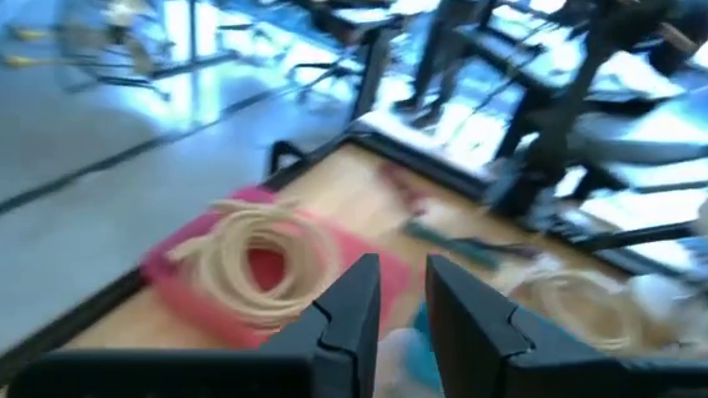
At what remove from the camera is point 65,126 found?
2.134 m

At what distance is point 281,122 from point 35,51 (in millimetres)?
1687

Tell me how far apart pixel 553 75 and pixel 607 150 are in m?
0.272

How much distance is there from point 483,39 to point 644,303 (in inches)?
37.47

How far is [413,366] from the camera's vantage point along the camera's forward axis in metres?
0.430

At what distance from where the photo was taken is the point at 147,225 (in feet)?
5.614

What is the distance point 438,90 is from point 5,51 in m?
2.905

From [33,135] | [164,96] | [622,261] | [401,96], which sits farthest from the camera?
[401,96]

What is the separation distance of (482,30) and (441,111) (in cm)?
173.4

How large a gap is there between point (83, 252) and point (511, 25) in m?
1.747

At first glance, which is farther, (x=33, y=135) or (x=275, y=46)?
(x=275, y=46)

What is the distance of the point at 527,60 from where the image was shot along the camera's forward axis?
1141 millimetres

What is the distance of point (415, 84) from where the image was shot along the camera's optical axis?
3140 mm

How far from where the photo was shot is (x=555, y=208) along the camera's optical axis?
0.766 meters

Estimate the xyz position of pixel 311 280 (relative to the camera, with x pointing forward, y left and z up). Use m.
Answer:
(0.469, 0.049, -0.094)

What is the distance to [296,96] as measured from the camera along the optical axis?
305.2cm

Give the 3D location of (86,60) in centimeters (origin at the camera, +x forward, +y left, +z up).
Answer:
(241.0, 158.1, 82.0)

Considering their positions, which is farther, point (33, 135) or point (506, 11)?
point (33, 135)

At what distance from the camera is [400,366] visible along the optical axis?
1.488 ft

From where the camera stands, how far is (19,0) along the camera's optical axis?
10.652 ft

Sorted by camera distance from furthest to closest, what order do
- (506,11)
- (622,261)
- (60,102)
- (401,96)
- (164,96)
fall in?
(401,96) → (164,96) → (60,102) → (506,11) → (622,261)

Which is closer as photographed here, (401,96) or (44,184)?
(44,184)

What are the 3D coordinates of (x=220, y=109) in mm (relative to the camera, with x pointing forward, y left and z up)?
(2648, 869, 585)
